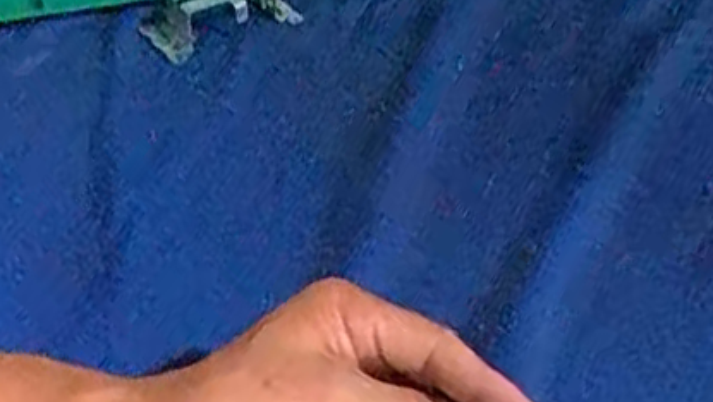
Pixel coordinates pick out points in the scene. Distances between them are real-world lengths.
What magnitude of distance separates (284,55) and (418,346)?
38.2 centimetres

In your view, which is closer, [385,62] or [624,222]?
[624,222]

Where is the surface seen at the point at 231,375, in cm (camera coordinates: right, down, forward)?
(-4.3, 5.9, 34.0)

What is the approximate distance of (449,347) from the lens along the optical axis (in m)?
0.358

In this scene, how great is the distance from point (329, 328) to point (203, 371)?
4.6cm

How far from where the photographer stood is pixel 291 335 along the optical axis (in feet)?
1.143

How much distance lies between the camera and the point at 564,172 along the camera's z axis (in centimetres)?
57.9

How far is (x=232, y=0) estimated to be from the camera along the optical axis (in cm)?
69.2

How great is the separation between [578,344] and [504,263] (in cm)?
7.2

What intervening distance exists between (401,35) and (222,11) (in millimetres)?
126

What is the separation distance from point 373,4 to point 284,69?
8.3 centimetres

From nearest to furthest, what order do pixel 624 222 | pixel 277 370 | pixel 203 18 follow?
1. pixel 277 370
2. pixel 624 222
3. pixel 203 18

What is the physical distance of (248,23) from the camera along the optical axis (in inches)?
27.57

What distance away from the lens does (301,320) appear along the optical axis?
0.355m

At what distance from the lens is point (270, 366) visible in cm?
34.0

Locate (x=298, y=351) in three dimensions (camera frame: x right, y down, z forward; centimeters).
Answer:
(-2.0, 5.2, 34.5)

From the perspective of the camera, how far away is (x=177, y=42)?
2.264 ft

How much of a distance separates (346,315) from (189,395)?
0.064m

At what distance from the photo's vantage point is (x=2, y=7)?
692mm

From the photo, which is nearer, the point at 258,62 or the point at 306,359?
the point at 306,359

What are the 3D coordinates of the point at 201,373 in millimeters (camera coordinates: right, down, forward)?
(-54, 60, 348)

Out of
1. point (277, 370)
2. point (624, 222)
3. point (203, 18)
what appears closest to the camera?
point (277, 370)
